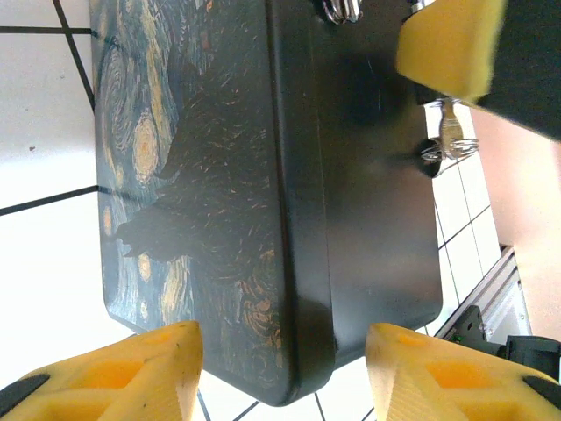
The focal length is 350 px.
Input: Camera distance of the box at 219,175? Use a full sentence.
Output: From the lens, the box at 219,175 is about 10.8 centimetres away.
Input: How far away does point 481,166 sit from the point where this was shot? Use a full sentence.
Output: In camera coordinates, point 481,166 has a depth of 65.9 centimetres.
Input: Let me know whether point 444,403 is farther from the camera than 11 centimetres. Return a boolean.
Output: False
